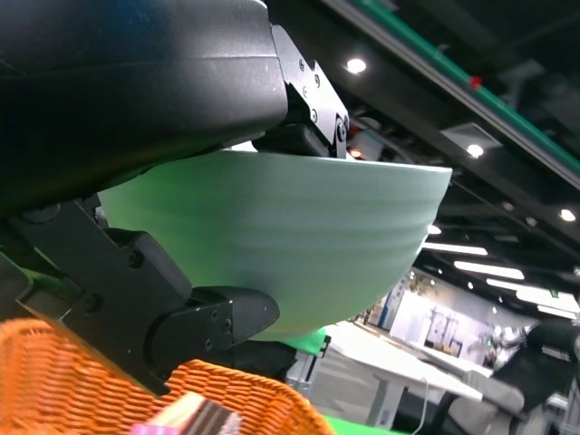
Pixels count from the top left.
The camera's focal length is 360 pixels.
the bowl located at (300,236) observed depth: 10cm
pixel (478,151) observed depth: 369cm
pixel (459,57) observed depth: 317cm
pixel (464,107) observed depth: 349cm
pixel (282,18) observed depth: 301cm
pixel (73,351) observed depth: 31cm
